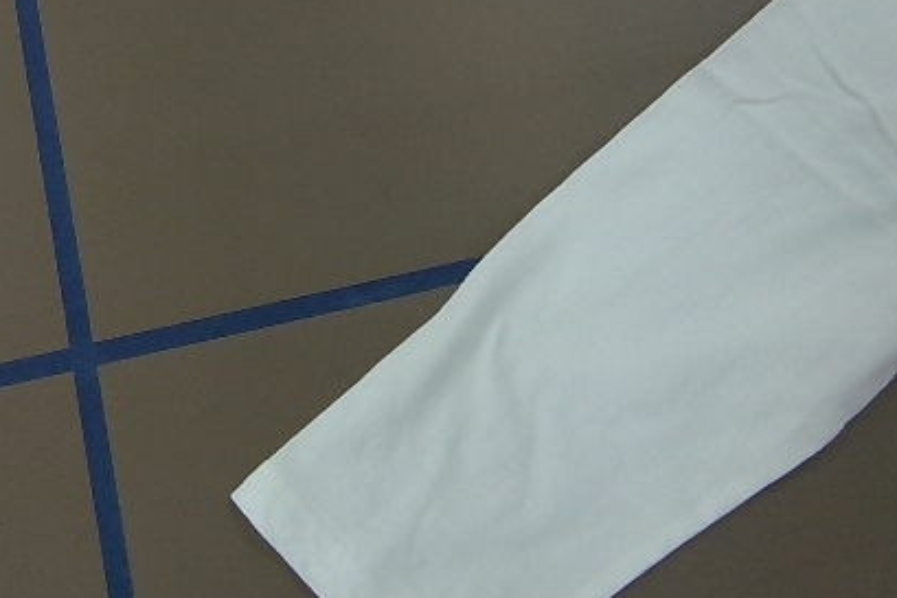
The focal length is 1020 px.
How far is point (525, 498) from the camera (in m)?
0.432
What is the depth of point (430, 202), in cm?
46.9
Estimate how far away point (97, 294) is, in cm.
44.4
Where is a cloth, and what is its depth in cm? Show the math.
Location: (733, 274)
Edge pixels: (637, 119), (886, 381)
Size in pixels = √((886 - 637)² + (381 - 119)²) = 361 px
Real size ≈ 16.0 cm
Distance = focal length · real size / size in pixels = 1020 · 16.0 / 361 = 45.2 cm
